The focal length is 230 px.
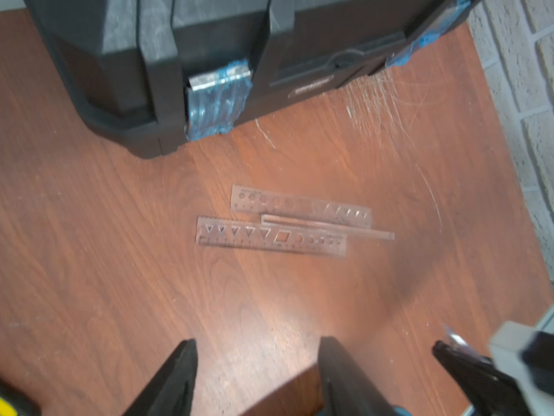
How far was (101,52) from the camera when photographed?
0.331ft

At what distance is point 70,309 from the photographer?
215 mm

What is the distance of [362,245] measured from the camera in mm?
352

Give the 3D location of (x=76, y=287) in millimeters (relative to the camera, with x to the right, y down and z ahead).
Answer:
(-201, 74, 218)

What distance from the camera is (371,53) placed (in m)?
0.23

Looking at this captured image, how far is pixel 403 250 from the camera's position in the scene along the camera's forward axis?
0.38m

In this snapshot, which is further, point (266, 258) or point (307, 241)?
point (307, 241)

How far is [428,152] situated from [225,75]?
40.0cm

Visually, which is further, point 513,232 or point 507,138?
point 507,138

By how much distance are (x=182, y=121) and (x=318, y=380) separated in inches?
13.13

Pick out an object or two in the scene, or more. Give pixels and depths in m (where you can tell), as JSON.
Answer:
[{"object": "bare brown wooden tabletop", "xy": [76, 251], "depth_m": 0.220}, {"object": "thin clear strip", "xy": [328, 227]}, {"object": "black plastic toolbox", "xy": [220, 54], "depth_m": 0.144}]

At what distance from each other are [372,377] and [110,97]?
429 mm

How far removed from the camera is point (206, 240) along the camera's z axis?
268mm

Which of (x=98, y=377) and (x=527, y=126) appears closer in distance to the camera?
(x=98, y=377)

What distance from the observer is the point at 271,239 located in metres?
0.30

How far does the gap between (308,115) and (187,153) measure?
0.17 metres

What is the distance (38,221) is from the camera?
0.689 feet

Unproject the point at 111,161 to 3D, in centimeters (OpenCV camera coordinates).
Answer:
(-17.8, -4.7, 23.7)
